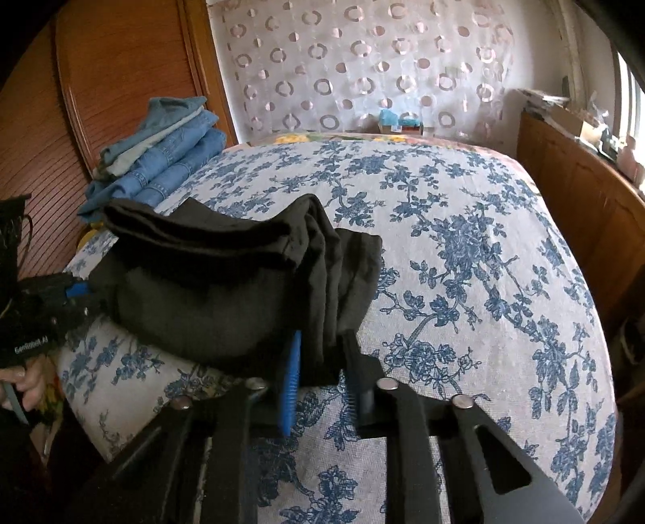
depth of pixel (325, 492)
~8.9 centimeters
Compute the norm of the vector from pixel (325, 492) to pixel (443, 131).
~214.2 centimeters
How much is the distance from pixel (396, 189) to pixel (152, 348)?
~26.3 centimeters
